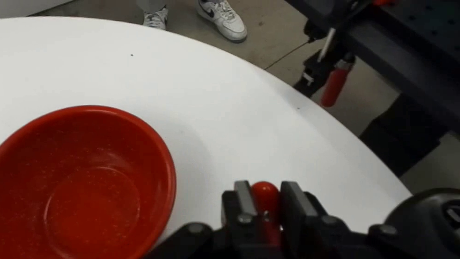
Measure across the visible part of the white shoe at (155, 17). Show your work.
Actual size: about 9.9 cm
Edges: (144, 16), (167, 18)
Size in the image = sqrt((167 - 144)^2 + (18 - 16)^2) = 23 px
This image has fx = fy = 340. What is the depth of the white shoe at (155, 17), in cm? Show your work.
Depth = focal length * actual size / size in the image = 340 * 9.9 / 23 = 146.3 cm
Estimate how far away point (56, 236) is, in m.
0.307
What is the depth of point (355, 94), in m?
1.309
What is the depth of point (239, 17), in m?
1.457
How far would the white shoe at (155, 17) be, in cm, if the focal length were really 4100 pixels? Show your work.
Depth = focal length * actual size / size in the image = 4100 * 9.9 / 23 = 1764.8 cm
